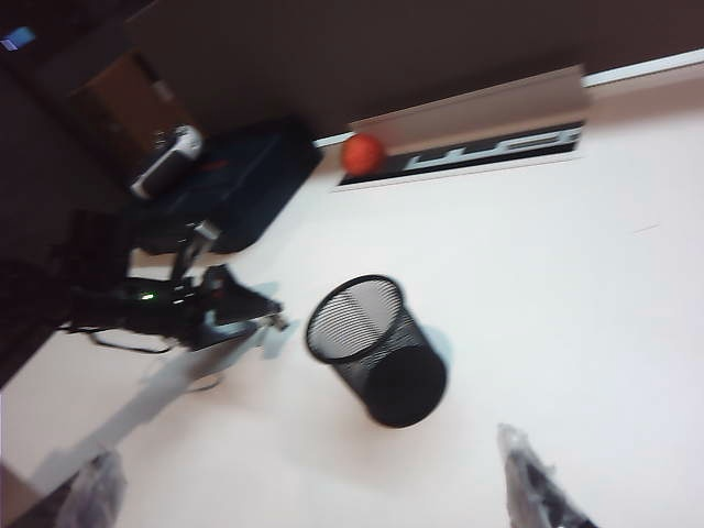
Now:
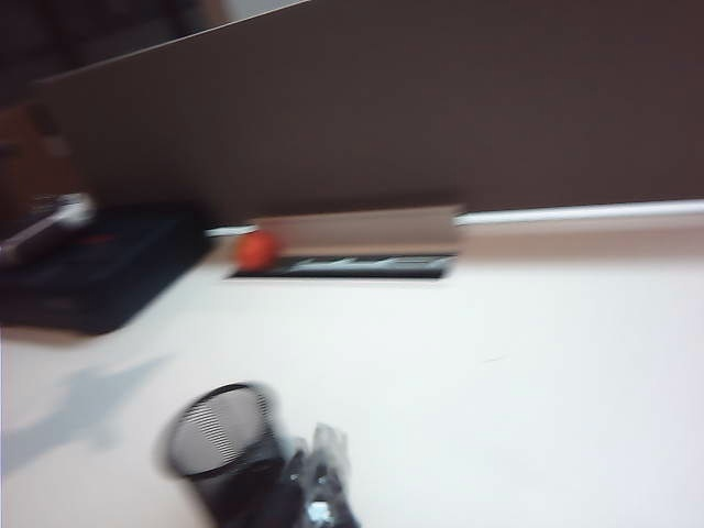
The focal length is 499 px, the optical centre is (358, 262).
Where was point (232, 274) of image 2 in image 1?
[341, 182]
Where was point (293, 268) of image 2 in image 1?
[404, 168]
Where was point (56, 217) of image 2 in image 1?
[174, 147]
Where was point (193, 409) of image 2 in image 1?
[327, 302]
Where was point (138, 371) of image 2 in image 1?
[270, 281]
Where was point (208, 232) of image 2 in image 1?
[311, 144]
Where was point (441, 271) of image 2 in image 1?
[573, 144]
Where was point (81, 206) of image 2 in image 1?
[192, 135]
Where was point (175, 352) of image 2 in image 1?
[300, 260]
